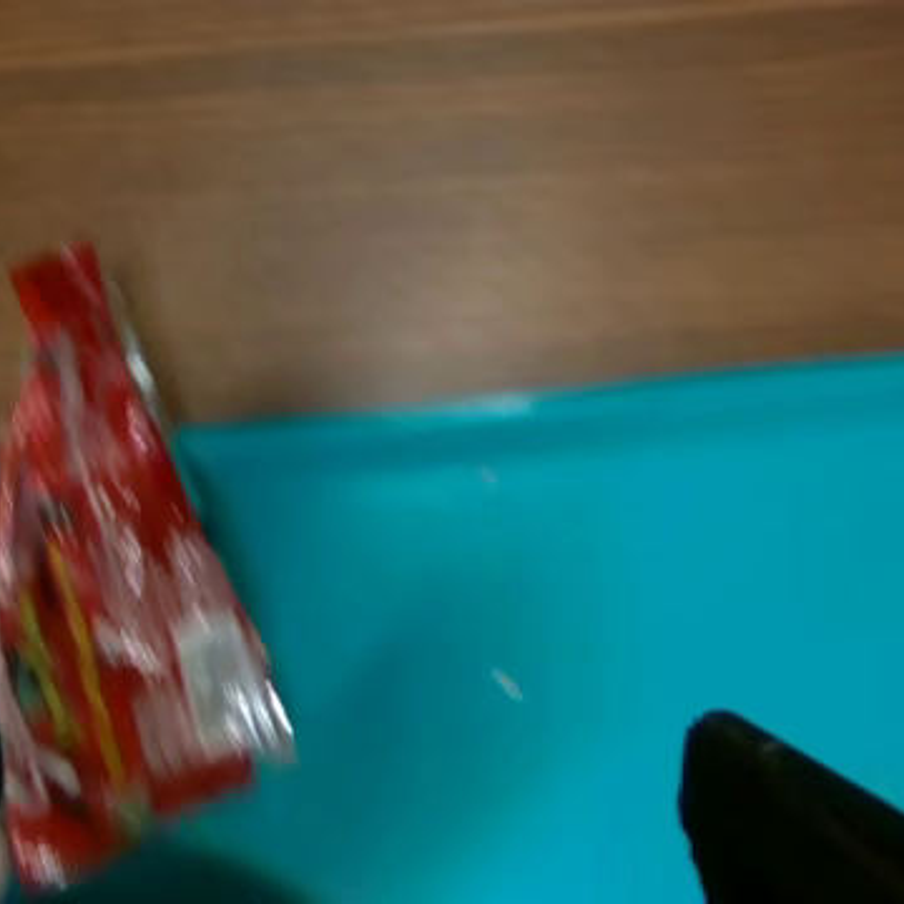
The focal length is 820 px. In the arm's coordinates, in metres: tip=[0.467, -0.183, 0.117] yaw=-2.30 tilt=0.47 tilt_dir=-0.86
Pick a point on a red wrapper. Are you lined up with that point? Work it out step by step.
Red wrapper: pixel (136, 704)
Going straight down, the gripper lands at: (308, 587)
Error right in the picture ≈ -0.040 m
Error up in the picture ≈ -0.025 m
Picture right, in the arm's axes = (cos(yaw), sin(yaw)) = (cos(-2.30), sin(-2.30)) = (-0.666, -0.746)
Picture up, in the arm's axes = (-sin(yaw), cos(yaw)) = (0.746, -0.666)
Move = error right × picture right + error up × picture up = -0.040 × (-0.666, -0.746) + (-0.025) × (0.746, -0.666) = (0.008, 0.046) m
Target = tip + move = (0.467, -0.183) + (0.008, 0.046) = (0.475, -0.137) m
Distance to move = √(0.008² + 0.046²) = 0.047 m
Lined up (within 0.02 m)? 0.047 ≥ 0.02, so no
